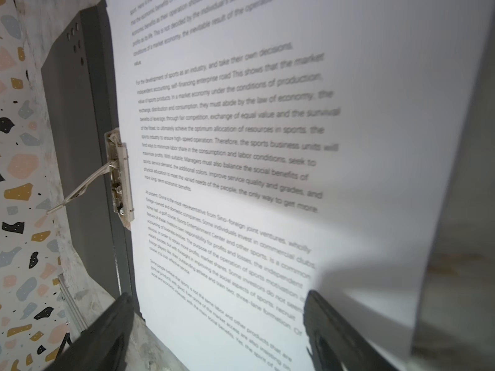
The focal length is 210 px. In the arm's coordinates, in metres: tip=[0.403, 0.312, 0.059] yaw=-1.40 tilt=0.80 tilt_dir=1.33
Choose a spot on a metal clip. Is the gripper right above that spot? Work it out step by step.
Metal clip: at (119, 176)
Spot straight below the gripper: (257, 269)
Error right in the image: about -0.153 m
Error up in the image: about 0.037 m
Image right, in the arm's axes = (cos(yaw), sin(yaw)) = (cos(-1.40), sin(-1.40)) = (0.170, -0.985)
Image up, in the arm's axes = (-sin(yaw), cos(yaw)) = (0.985, 0.170)
Move = error right * image right + error up * image up = -0.153 * (0.170, -0.985) + 0.037 * (0.985, 0.170) = (0.010, 0.157) m
New position = tip + move = (0.403, 0.312) + (0.010, 0.157) = (0.413, 0.469) m
Length of the move = sqrt(0.010^2 + 0.157^2) = 0.157 m
Lined up (within 0.02 m)? 0.157 >= 0.02, so no
